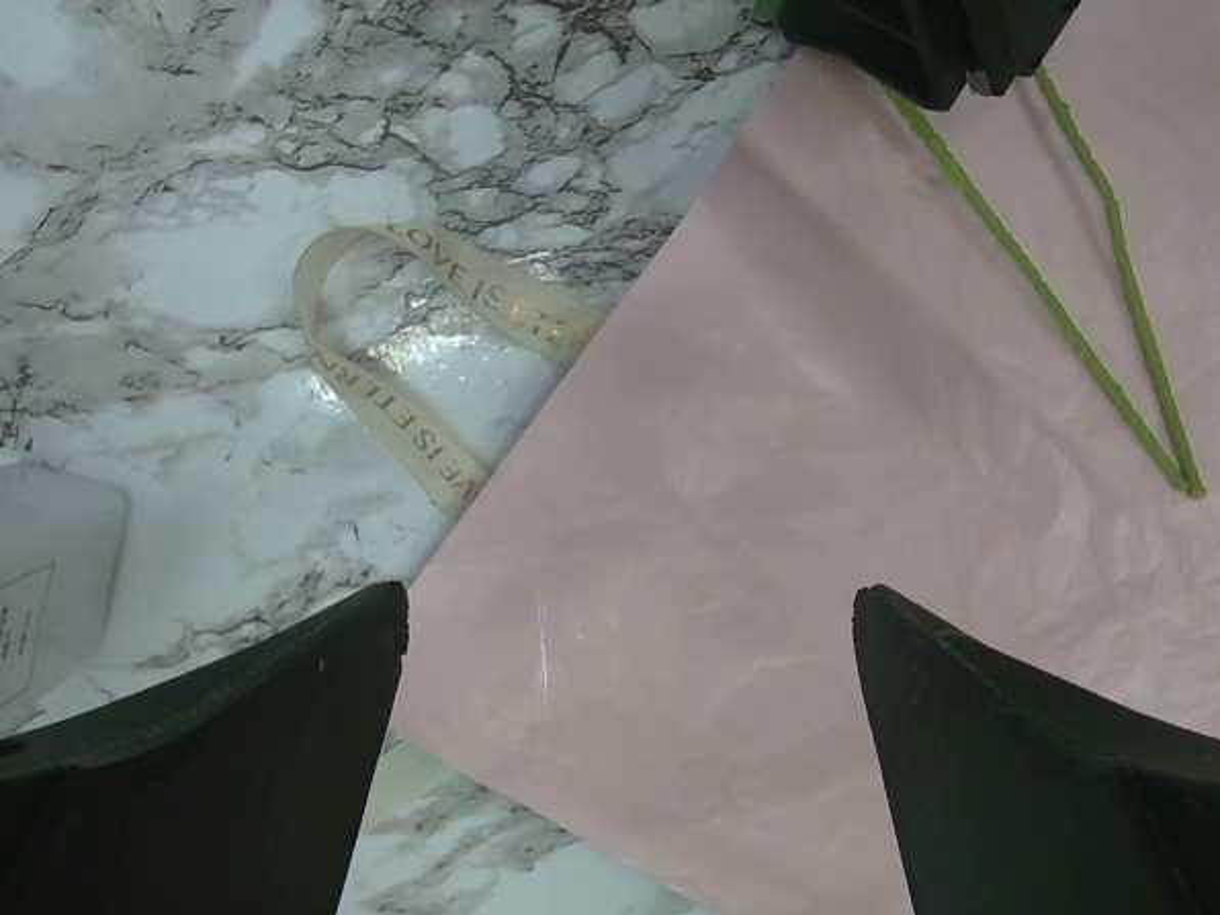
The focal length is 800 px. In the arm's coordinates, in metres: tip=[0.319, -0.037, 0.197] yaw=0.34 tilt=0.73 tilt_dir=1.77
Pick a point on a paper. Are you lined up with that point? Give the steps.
Paper: at (830, 404)
Going straight down, the gripper lands at: (593, 483)
Gap right in the picture ≈ 0.098 m
Gap up in the picture ≈ 0.030 m
Picture right, in the arm's axes = (cos(yaw), sin(yaw)) = (cos(0.34), sin(0.34)) = (0.943, 0.333)
Picture up, in the arm's axes = (-sin(yaw), cos(yaw)) = (-0.333, 0.943)
Move = gap right × picture right + gap up × picture up = 0.098 × (0.943, 0.333) + 0.030 × (-0.333, 0.943) = (0.082, 0.061) m
New position = tip + move = (0.319, -0.037) + (0.082, 0.061) = (0.401, 0.024) m
Length of the move = √(0.082² + 0.061²) = 0.102 m
Lined up (within 0.02 m)? 0.102 ≥ 0.02, so no
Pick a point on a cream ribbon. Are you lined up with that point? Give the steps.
Cream ribbon: at (535, 312)
Going straight down, the gripper lands at: (593, 483)
Gap right in the picture ≈ -0.020 m
Gap up in the picture ≈ 0.066 m
Picture right, in the arm's axes = (cos(yaw), sin(yaw)) = (cos(0.34), sin(0.34)) = (0.943, 0.333)
Picture up, in the arm's axes = (-sin(yaw), cos(yaw)) = (-0.333, 0.943)
Move = gap right × picture right + gap up × picture up = -0.020 × (0.943, 0.333) + 0.066 × (-0.333, 0.943) = (-0.041, 0.056) m
New position = tip + move = (0.319, -0.037) + (-0.041, 0.056) = (0.278, 0.019) m
Length of the move = √((-0.041)² + 0.056²) = 0.069 m
Lined up (within 0.02 m)? 0.069 ≥ 0.02, so no
